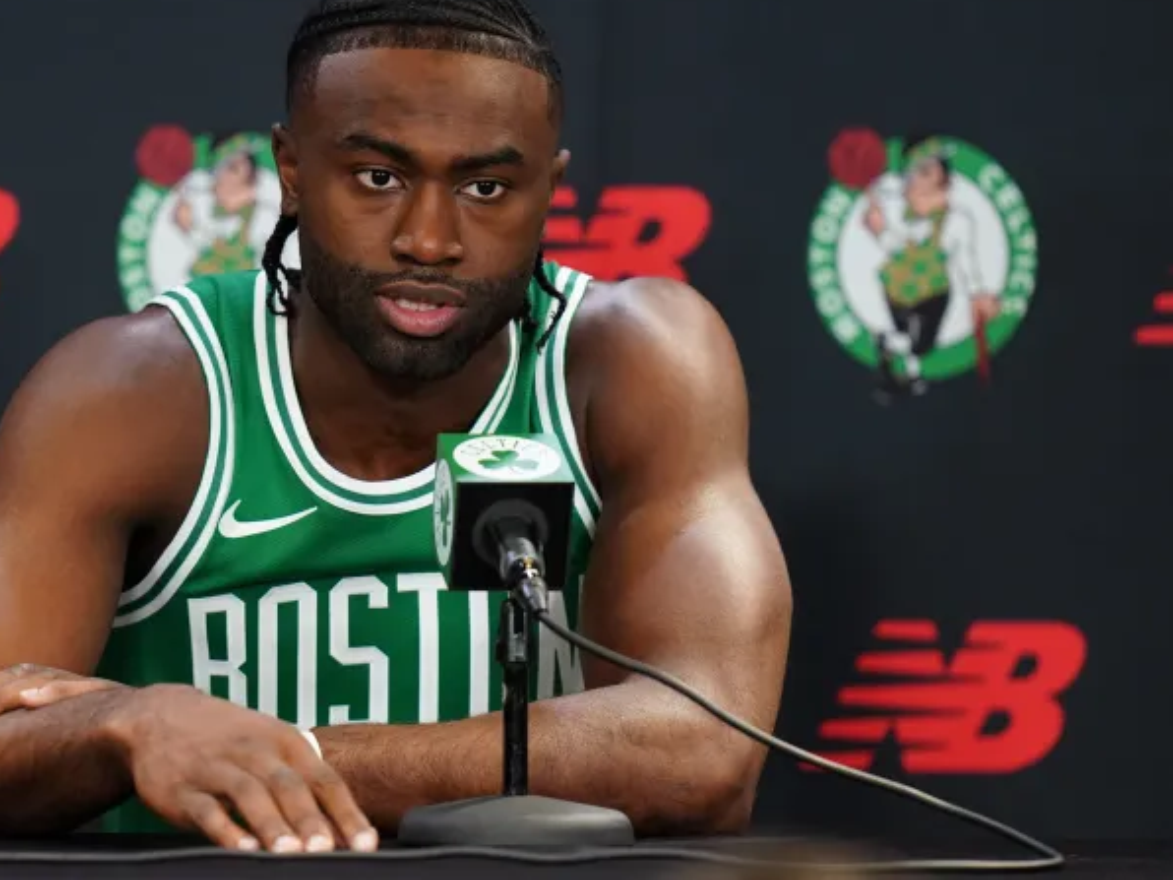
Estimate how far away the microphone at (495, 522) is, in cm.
502.4
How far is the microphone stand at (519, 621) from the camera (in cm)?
499.6
